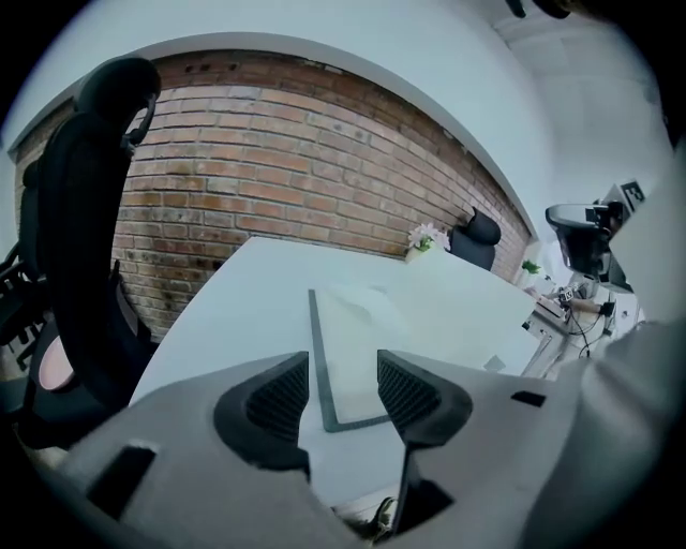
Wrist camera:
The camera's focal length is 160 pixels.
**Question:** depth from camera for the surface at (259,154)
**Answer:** 0.45m.

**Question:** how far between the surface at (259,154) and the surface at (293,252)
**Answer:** 0.38m.

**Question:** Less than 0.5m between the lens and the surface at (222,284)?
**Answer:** Yes.

